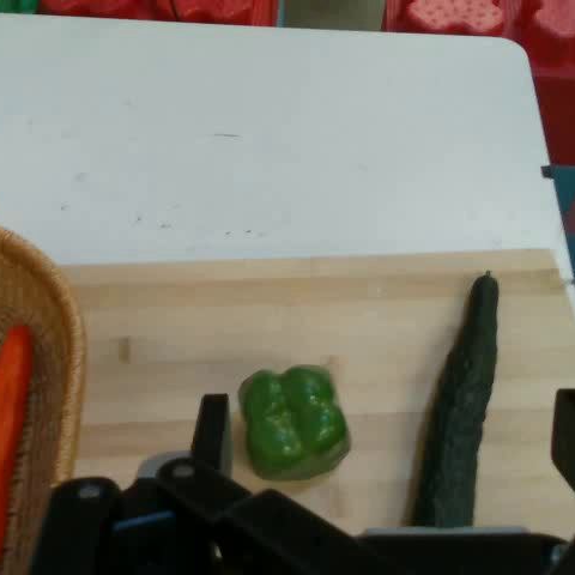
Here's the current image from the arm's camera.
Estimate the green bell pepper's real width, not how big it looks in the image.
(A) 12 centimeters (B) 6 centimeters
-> (B) 6 centimeters
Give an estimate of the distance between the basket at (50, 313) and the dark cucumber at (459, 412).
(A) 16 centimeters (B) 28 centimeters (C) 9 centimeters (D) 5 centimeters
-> (B) 28 centimeters
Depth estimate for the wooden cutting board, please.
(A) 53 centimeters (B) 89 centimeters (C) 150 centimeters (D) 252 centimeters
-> (A) 53 centimeters
